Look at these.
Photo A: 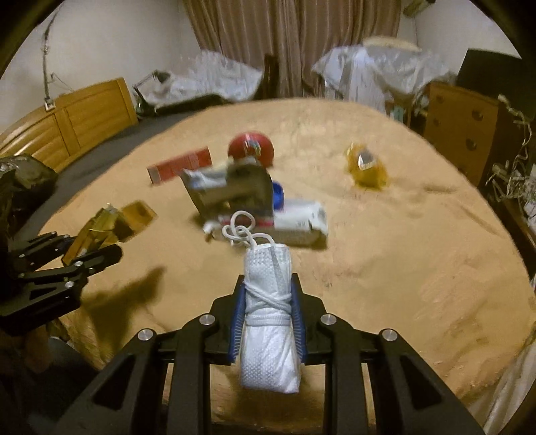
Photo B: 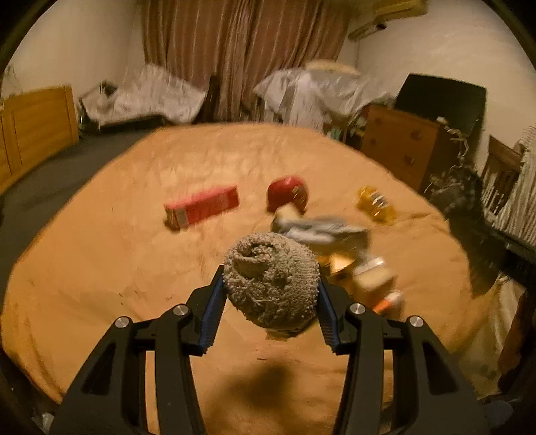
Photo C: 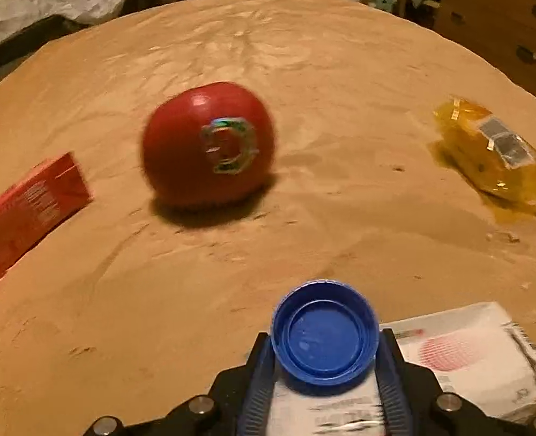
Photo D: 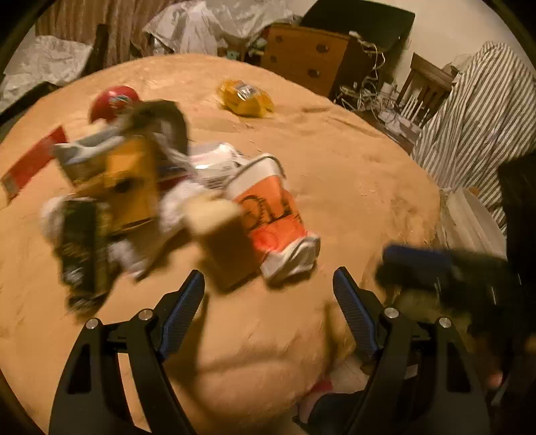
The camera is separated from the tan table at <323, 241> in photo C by 0.171 m.
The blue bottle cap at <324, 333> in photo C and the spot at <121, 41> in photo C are 0.740 m apart.
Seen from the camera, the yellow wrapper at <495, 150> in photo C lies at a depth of 0.179 m.
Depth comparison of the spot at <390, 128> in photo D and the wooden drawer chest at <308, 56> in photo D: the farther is the wooden drawer chest at <308, 56> in photo D.
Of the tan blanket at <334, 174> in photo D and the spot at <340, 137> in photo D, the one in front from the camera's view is the tan blanket at <334, 174> in photo D.
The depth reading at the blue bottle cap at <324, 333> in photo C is 0.116 m.
